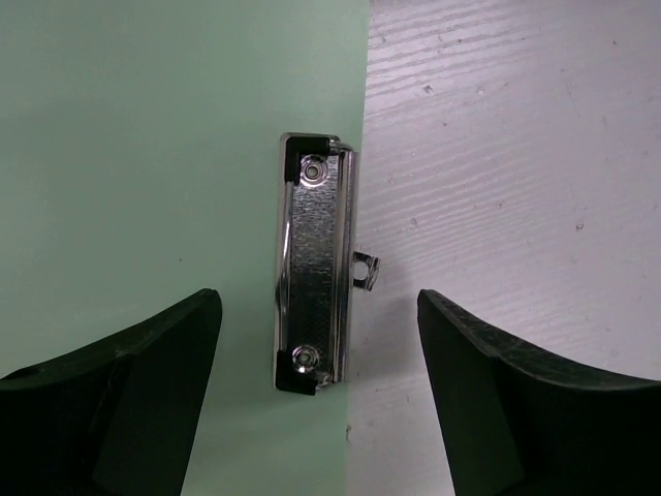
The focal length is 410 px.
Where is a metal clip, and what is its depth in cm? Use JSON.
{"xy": [317, 258], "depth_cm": 15.6}
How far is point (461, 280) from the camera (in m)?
0.164
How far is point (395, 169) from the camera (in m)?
0.157
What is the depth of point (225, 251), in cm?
15.7
